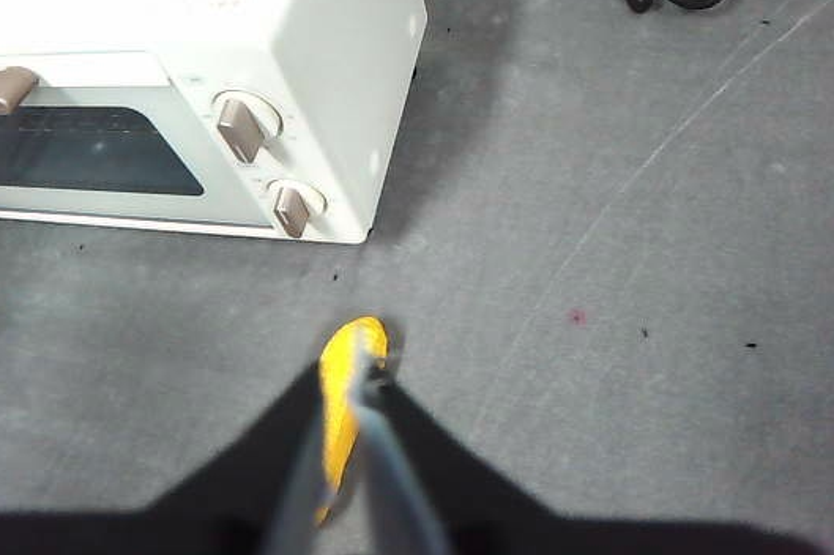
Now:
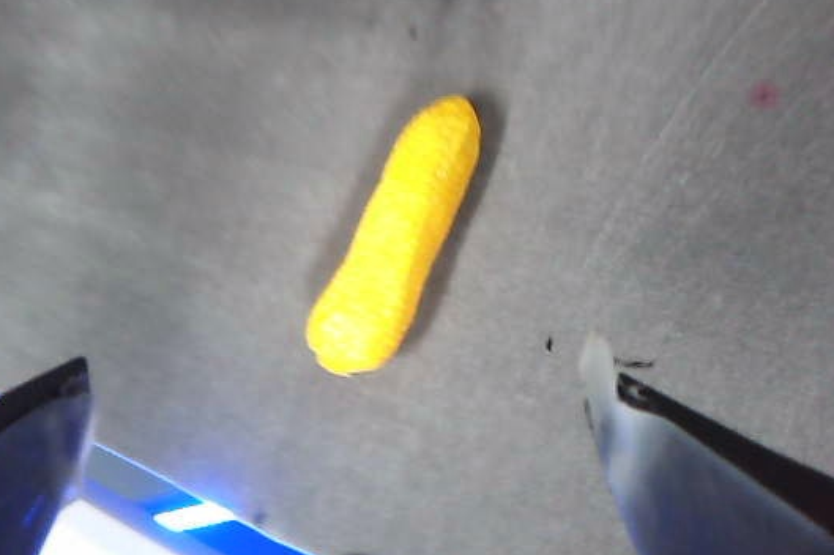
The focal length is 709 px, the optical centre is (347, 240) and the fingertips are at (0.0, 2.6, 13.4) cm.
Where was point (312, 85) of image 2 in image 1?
[258, 315]
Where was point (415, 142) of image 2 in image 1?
[336, 351]
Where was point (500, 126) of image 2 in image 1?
[401, 341]
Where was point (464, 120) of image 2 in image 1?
[374, 332]
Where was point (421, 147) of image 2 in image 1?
[341, 354]
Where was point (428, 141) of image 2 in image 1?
[346, 349]
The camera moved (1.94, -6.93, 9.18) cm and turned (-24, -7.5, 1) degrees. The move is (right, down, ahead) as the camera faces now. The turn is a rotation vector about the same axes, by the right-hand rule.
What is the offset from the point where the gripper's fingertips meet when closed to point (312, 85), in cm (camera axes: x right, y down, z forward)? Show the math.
Match in image 1: (258, 315)
Lens distortion: small
Without the rotation = (258, 315) rotated by (24, 7.5, -1) degrees = (349, 11)
Disparity in y = 11 - 85 = -74 px
Pixels from centre = 11 - 240 = -229 px
Depth = (focal length * move down - pixels from centre * move ahead) / disparity = (709 * (-6.93) - (-229) * 9.18) / (-74) = (-4913.37 - (-2102.22)) / (-74) = -2811.15 / (-74) = 38.0 cm
Right of the camera = (x - centre x) * depth / focal length = (312 - 347) * 38.0 / 709 = -1.9 cm
Down from the camera = (y - centre y) * depth / focal length = (85 - 240) * 38.0 / 709 = -8.3 cm
Offset = (right, down, depth) - fingertips = (-1.9, -8.3, 38.0) - (0.0, 2.6, 13.4) = (-1.9, -10.9, 24.6) cm
If I closed now, would that point be between the fingertips? no
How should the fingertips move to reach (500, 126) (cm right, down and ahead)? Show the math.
Match in image 1: (401, 341)
Lens distortion: small
Without the rotation = (401, 341) rotated by (24, 7.5, -1) degrees = (499, 35)
Disparity in y = 35 - 126 = -91 px
Pixels from centre = 35 - 240 = -205 px
Depth = (focal length * move down - pixels from centre * move ahead) / disparity = (709 * (-6.93) - (-205) * 9.18) / (-91) = (-4913.37 - (-1881.9)) / (-91) = -3031.47 / (-91) = 33.3 cm
Right of the camera = (x - centre x) * depth / focal length = (500 - 347) * 33.3 / 709 = 7.2 cm
Down from the camera = (y - centre y) * depth / focal length = (126 - 240) * 33.3 / 709 = -5.4 cm
Offset = (right, down, depth) - fingertips = (7.2, -5.4, 33.3) - (0.0, 2.6, 13.4) = (7.2, -8.0, 19.9) cm
If I closed now, would that point be between the fingertips? no
